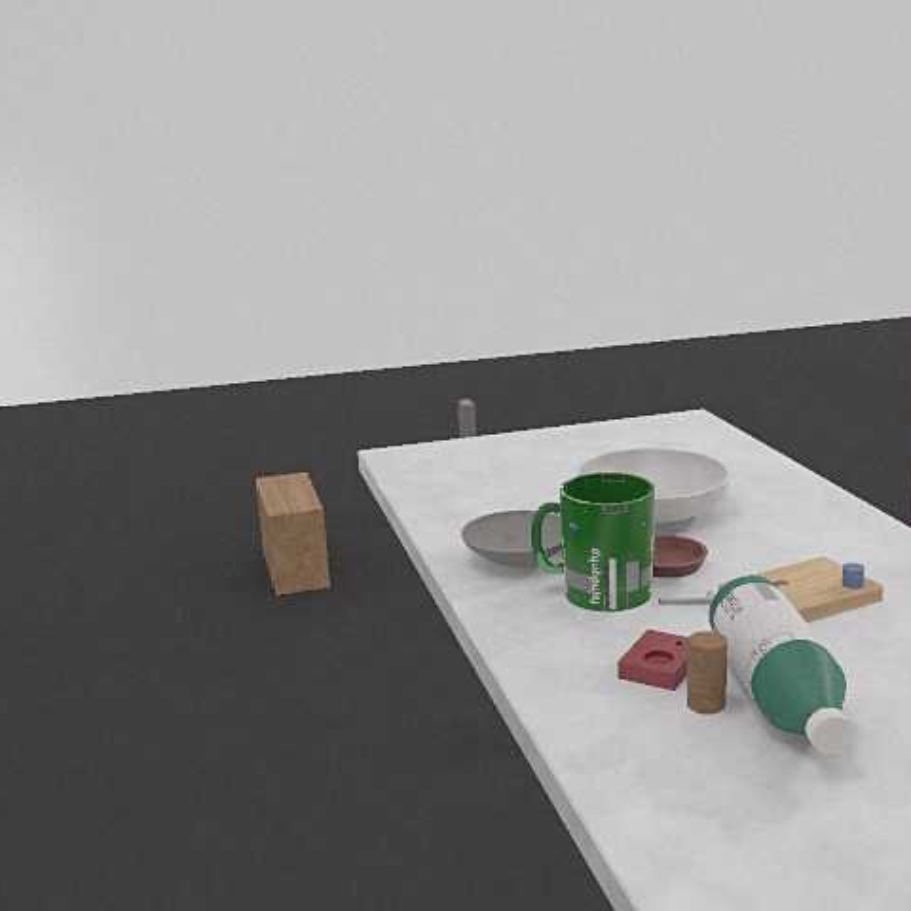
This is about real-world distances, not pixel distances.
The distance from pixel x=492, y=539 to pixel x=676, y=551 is 19.3 cm.
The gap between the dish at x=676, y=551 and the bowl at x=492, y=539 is 5.6 cm.
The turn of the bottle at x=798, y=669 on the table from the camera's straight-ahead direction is 3 degrees.
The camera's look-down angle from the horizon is 18 degrees.
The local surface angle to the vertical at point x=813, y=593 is 90 degrees.
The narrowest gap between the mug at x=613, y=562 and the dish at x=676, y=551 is 0.7 cm.
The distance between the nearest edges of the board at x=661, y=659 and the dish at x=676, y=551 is 13.7 cm.
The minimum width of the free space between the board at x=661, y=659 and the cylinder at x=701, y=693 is 1.7 cm.
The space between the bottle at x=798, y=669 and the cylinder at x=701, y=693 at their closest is 1.0 cm.
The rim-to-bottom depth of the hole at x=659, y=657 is 0.6 cm.
